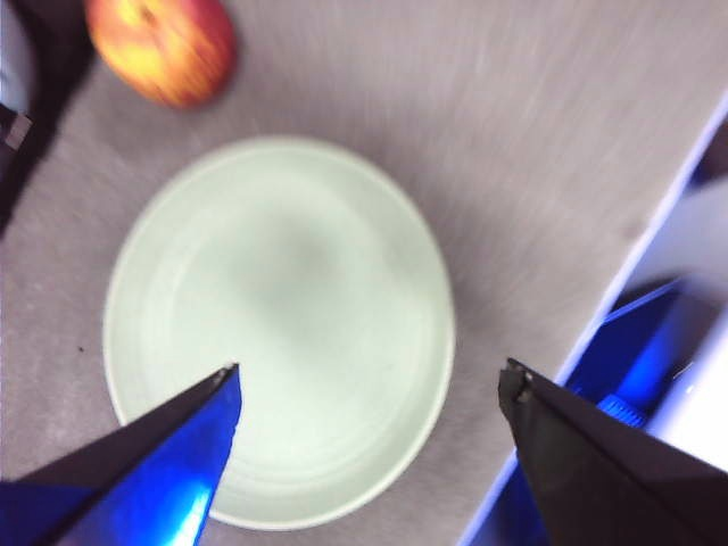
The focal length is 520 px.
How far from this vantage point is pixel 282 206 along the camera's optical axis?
299 millimetres

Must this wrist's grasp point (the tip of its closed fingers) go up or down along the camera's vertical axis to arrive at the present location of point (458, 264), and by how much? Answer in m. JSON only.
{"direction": "up", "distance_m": 0.032}

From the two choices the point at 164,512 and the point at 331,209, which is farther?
the point at 331,209

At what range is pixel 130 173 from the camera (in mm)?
335

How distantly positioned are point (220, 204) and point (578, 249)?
196mm

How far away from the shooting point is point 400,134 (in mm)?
286

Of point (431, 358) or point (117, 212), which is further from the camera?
point (117, 212)

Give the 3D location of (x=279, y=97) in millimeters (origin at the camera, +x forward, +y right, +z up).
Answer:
(309, -56, 106)

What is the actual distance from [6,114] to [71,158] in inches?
1.72

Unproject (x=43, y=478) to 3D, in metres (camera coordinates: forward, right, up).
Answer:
(0.062, -0.040, -0.025)

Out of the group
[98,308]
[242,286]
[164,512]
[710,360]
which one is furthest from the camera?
[98,308]

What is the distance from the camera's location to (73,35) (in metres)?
0.33

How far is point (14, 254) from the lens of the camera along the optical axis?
35.7 cm

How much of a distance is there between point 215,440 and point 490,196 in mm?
211

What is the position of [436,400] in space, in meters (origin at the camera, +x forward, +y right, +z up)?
(0.251, 0.031, -0.062)

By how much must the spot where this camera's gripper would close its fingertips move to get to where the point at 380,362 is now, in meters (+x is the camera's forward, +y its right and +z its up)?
(0.140, 0.004, -0.020)

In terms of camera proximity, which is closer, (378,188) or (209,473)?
(209,473)

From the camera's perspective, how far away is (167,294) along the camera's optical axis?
1.006 ft

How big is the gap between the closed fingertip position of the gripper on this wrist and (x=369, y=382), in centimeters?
14.5

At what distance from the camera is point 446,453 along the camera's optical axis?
0.873ft

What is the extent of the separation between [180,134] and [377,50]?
13.4 centimetres

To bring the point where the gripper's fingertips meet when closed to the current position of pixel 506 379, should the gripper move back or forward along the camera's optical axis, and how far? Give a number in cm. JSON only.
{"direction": "back", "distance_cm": 2.4}

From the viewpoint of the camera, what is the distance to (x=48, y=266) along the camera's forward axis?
0.35 metres

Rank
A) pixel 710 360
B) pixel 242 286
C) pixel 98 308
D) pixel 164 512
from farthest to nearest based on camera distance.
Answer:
pixel 98 308
pixel 242 286
pixel 710 360
pixel 164 512

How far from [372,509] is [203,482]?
0.714 feet

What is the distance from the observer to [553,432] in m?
0.09
